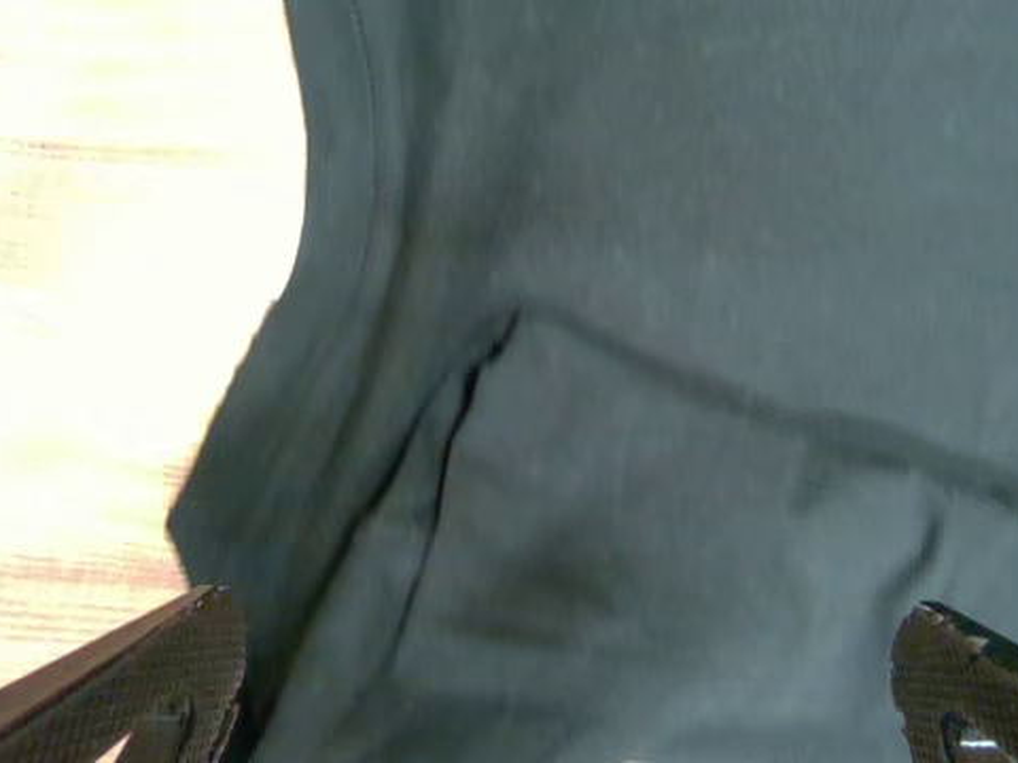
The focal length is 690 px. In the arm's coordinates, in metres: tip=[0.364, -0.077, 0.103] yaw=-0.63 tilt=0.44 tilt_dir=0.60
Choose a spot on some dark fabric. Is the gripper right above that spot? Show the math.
Dark fabric: at (747, 359)
Where the gripper would land: (511, 480)
Error right in the image ≈ 0.072 m
Error up in the image ≈ 0.037 m
Image right, in the arm's axes = (cos(yaw), sin(yaw)) = (cos(-0.63), sin(-0.63)) = (0.808, -0.589)
Image up, in the arm's axes = (-sin(yaw), cos(yaw)) = (0.589, 0.808)
Move = error right × image right + error up × image up = 0.072 × (0.808, -0.589) + 0.037 × (0.589, 0.808) = (0.080, -0.013) m
Target = tip + move = (0.364, -0.077) + (0.080, -0.013) = (0.444, -0.090) m
Distance to move = √(0.080² + (-0.013)²) = 0.081 m
Lined up (within 0.02 m)? 0.081 ≥ 0.02, so no
